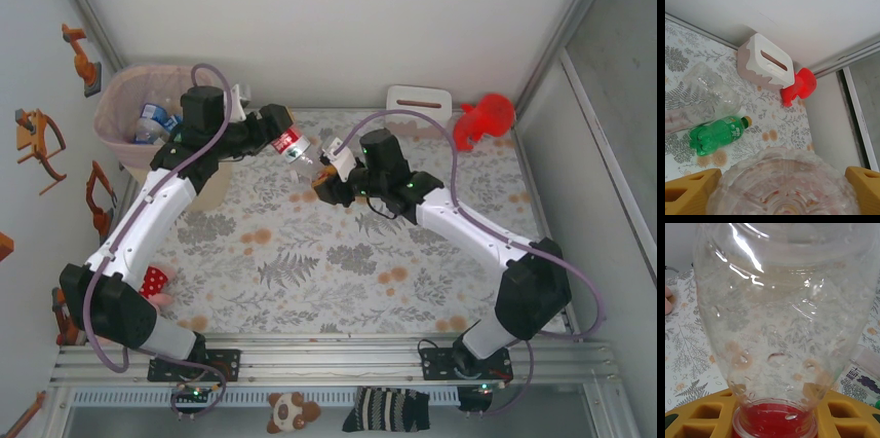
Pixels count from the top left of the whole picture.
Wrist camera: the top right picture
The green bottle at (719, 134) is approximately 0.058 meters in width.
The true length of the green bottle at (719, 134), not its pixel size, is 0.148 meters.
